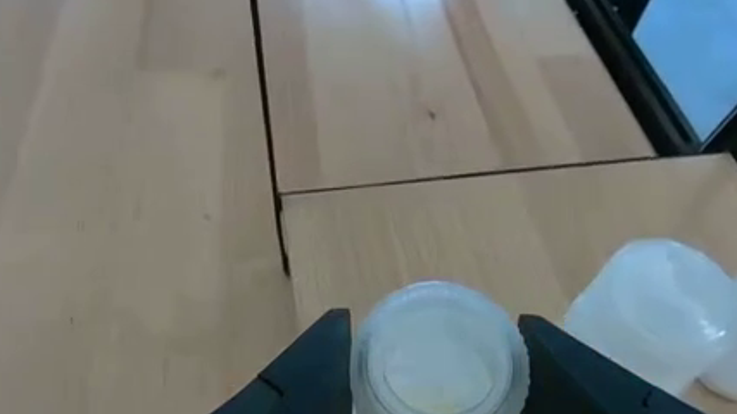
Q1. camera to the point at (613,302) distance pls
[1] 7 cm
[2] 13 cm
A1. 2

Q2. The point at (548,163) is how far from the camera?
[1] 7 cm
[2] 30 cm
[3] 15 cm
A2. 2

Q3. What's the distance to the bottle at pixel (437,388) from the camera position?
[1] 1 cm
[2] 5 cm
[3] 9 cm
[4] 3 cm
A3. 3

